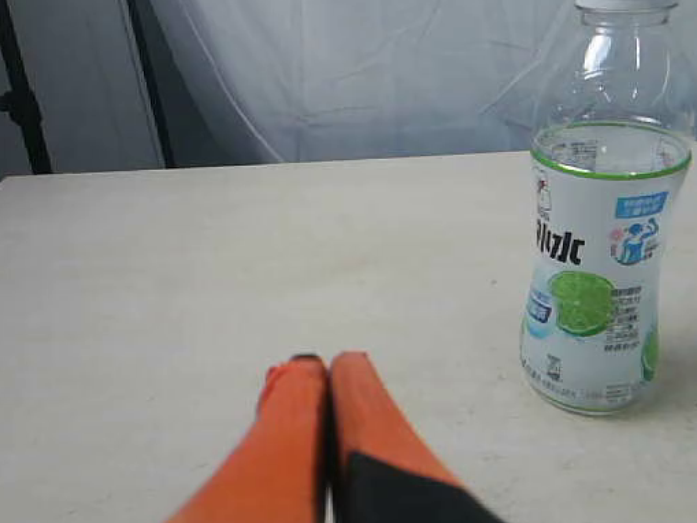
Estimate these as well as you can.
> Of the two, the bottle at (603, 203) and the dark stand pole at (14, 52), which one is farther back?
the dark stand pole
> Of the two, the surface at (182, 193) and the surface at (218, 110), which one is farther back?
the surface at (218, 110)
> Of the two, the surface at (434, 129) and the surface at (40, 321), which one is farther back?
the surface at (434, 129)
